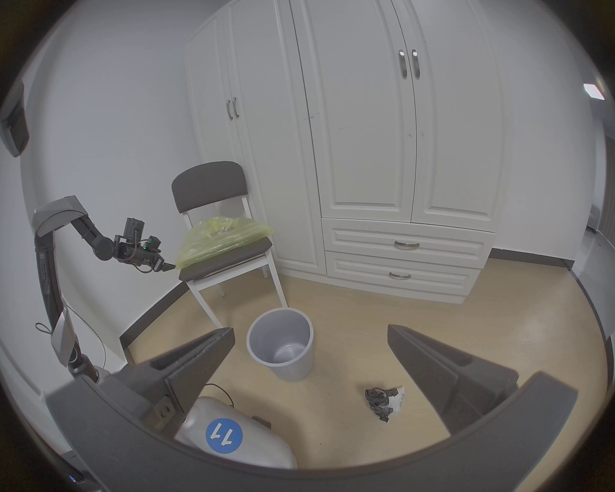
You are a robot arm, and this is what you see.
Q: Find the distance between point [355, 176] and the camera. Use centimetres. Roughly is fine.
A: 63 cm
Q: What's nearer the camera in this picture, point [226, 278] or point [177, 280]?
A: point [226, 278]
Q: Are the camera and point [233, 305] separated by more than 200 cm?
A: no
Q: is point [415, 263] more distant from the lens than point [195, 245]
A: yes
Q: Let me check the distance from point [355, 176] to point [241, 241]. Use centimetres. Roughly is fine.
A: 52 cm
